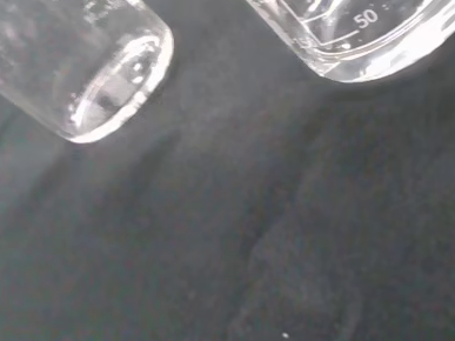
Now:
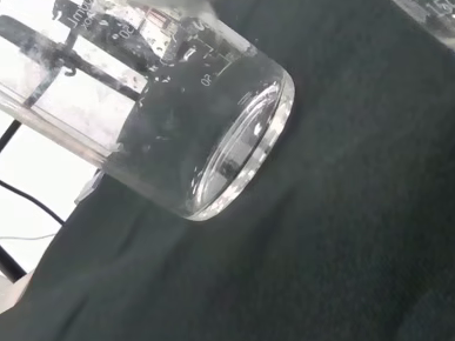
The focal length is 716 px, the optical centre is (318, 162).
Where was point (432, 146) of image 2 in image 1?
[284, 127]
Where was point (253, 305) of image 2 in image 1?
[138, 220]
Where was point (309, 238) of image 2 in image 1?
[187, 176]
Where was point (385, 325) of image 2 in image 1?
[243, 244]
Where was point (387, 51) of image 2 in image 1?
[256, 38]
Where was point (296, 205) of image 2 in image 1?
[175, 148]
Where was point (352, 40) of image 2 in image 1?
[226, 16]
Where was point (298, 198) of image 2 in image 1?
[176, 142]
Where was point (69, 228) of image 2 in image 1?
out of view
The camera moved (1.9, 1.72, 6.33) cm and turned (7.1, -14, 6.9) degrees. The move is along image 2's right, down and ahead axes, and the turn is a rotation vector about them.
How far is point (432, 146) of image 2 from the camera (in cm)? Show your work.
In image 1: (284, 127)
Lens distortion: small
Corrected for the turn = (284, 127) rotated by (-7.1, 14, -6.9) degrees = (462, 210)
Parallax in y = 210 - 146 = 64 px
Pixels from centre = 210 - 162 = 48 px
Depth = (focal length · move down - pixels from centre · move ahead) / parallax = (716 · 1.72 - 48 · 6.33) / 64 = (1231.52 - 303.84) / 64 = 927.68 / 64 = 14.5 cm
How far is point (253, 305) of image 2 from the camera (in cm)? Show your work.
In image 1: (138, 220)
Lens distortion: small
Corrected for the turn = (138, 220) rotated by (-7.1, 14, -6.9) degrees = (328, 319)
Parallax in x = 328 - 253 = 75 px
Pixels from centre = 328 - 318 = 10 px
Depth = (focal length · move right - pixels from centre · move ahead) / parallax = (716 · 1.9 - 10 · 6.33) / 75 = (1360.4 - 63.3) / 75 = 1297.1 / 75 = 17.3 cm
